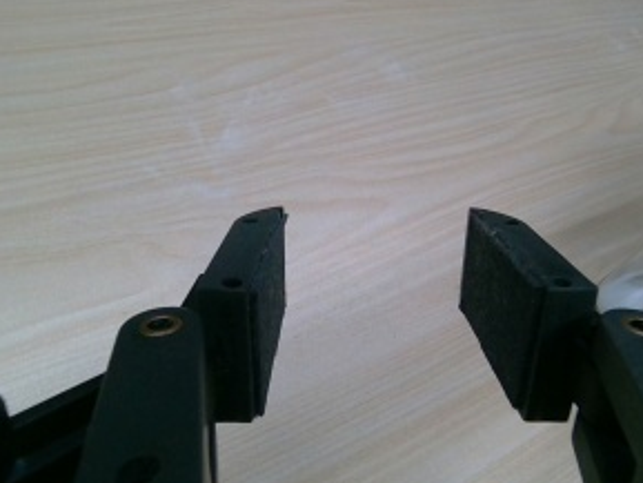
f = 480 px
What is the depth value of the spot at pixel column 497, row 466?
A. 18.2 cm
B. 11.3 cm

A

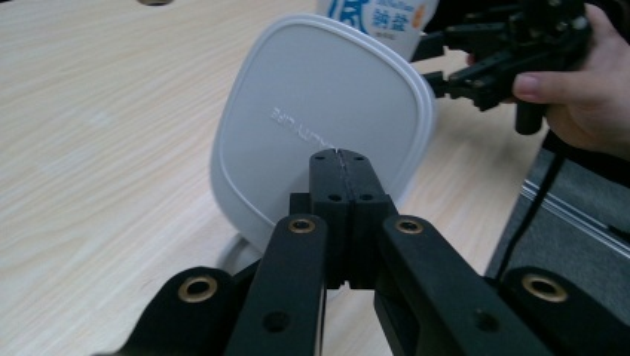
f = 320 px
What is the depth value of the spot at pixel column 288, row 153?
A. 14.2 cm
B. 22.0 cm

A

